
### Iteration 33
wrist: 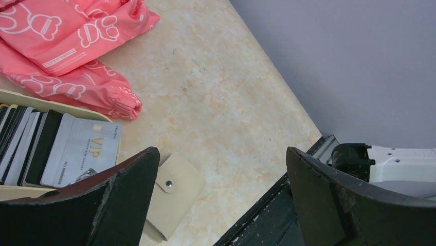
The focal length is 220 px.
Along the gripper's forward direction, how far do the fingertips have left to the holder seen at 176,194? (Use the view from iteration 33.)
Approximately 1.8 inches

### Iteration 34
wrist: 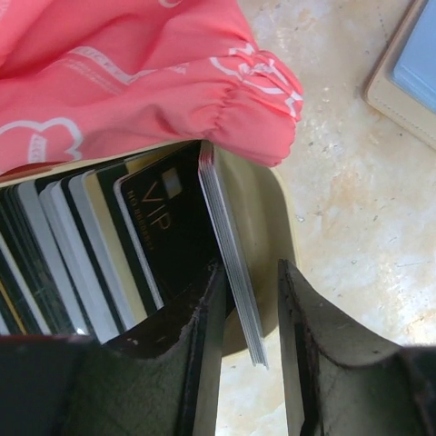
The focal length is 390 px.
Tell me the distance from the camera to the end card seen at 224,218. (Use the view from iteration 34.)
Approximately 5.6 inches

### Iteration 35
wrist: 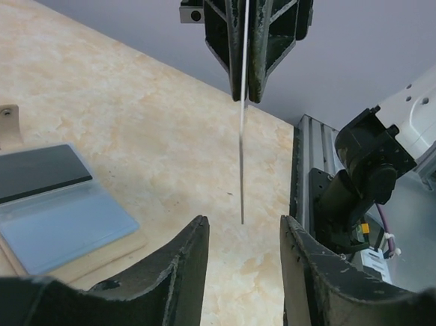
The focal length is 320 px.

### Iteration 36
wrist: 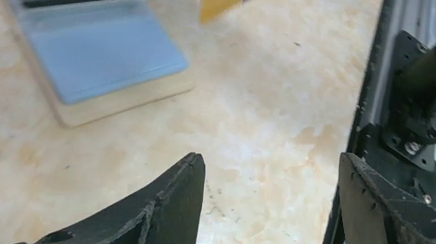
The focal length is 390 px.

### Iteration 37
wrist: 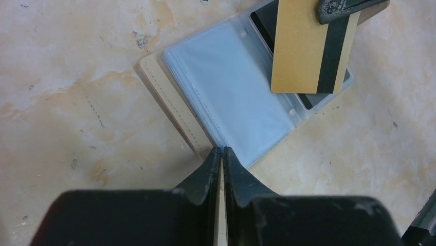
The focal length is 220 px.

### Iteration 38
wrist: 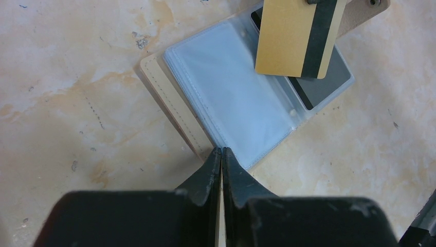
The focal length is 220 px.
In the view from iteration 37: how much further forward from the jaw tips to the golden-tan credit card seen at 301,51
Approximately 2.2 inches
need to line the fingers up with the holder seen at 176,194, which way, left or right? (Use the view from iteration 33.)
Left
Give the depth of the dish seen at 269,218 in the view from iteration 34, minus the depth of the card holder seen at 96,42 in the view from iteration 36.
-4.2 inches
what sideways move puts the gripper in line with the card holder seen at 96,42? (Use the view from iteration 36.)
4.9 inches to the left
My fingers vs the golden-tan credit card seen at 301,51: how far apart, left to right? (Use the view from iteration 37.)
2.2 inches to the right
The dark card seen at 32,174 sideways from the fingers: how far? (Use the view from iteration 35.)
7.7 inches to the left
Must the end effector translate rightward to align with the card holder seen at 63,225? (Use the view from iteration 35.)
No
